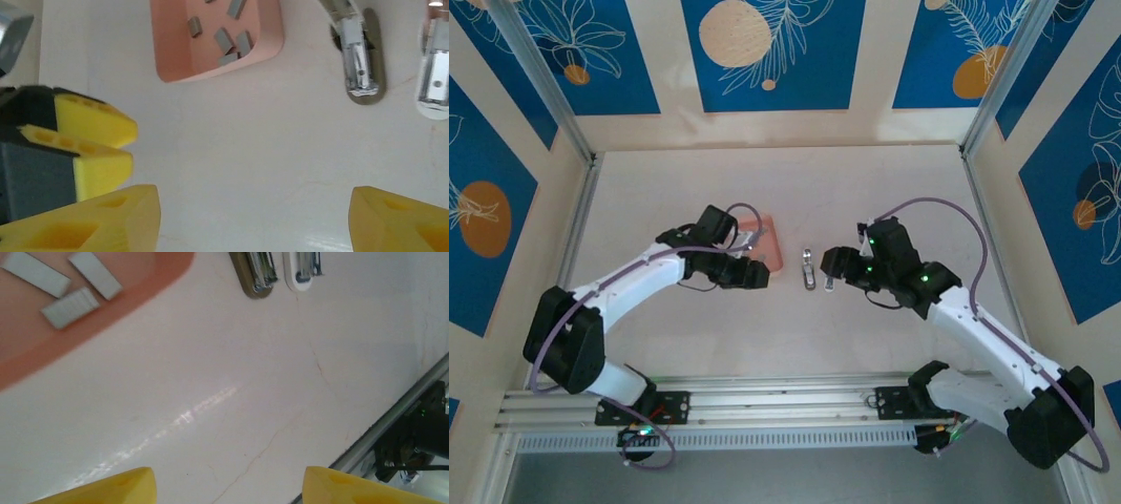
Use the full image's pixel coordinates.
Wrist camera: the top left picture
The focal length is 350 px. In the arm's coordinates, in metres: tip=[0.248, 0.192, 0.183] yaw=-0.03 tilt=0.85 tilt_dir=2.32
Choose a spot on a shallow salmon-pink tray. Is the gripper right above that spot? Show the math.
Shallow salmon-pink tray: at (163, 7)
Where the gripper would land: (418, 149)
Gap right in the image ≈ -0.233 m
Gap up in the image ≈ 0.132 m
Image right, in the arm's axes = (cos(yaw), sin(yaw)) = (cos(-0.03), sin(-0.03)) = (1.000, -0.030)
Image up, in the arm's axes = (-sin(yaw), cos(yaw)) = (0.030, 1.000)
Move = gap right · image right + gap up · image up = -0.233 · (1.000, -0.030) + 0.132 · (0.030, 1.000) = (-0.229, 0.139) m
New position = tip + move = (0.248, 0.192) + (-0.229, 0.139) = (0.019, 0.331) m
Distance to move = √((-0.229)² + 0.139²) = 0.268 m
Lined up (within 0.02 m)? 0.268 ≥ 0.02, so no
